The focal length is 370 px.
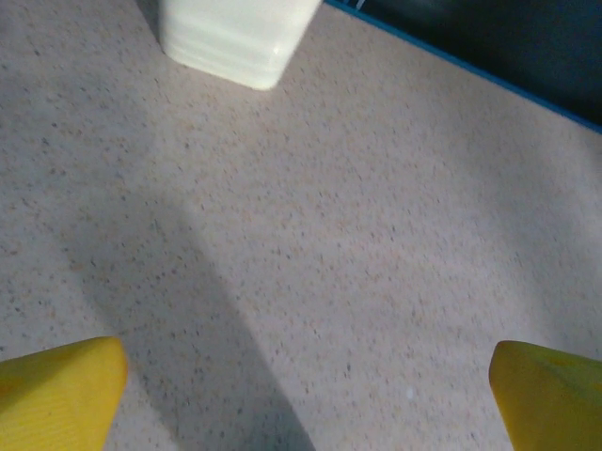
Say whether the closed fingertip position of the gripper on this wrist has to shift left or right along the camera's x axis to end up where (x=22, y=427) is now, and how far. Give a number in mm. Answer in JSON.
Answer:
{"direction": "left", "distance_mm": 49}

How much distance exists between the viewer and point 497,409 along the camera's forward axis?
346mm

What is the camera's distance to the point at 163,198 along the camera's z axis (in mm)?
294

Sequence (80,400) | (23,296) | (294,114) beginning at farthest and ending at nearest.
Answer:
(294,114) > (23,296) > (80,400)

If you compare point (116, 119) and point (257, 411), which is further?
point (116, 119)

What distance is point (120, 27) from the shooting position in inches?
12.95

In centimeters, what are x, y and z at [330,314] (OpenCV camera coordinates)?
(2.5, 7.7, 31.5)

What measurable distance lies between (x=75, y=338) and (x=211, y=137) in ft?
0.621

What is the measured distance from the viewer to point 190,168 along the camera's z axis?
0.310 metres

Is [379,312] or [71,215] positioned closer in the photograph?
[71,215]

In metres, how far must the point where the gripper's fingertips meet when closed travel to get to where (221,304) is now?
0.203

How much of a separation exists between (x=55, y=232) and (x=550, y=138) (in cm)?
61.4

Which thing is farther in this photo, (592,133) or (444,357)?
(592,133)

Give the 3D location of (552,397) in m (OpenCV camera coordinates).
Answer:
(0.049, 0.034, 0.070)

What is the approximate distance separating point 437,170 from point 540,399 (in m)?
0.374

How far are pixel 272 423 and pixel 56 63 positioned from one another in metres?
0.334

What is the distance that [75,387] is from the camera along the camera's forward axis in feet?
0.247

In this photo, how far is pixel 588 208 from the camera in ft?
1.656

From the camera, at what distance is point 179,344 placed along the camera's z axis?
265mm

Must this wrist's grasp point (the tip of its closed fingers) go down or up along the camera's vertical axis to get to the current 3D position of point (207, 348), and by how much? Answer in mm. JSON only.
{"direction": "down", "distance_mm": 57}

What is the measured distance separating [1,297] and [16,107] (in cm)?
14.4

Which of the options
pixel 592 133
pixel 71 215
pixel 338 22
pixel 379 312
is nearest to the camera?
pixel 71 215

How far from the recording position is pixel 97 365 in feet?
0.270

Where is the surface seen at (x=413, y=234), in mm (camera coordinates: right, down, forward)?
(115, 10, 376)

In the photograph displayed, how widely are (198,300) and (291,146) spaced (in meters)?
0.168

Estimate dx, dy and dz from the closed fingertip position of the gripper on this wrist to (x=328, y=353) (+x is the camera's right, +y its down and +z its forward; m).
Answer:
(0.022, 0.073, 0.210)

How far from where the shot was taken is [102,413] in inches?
3.34
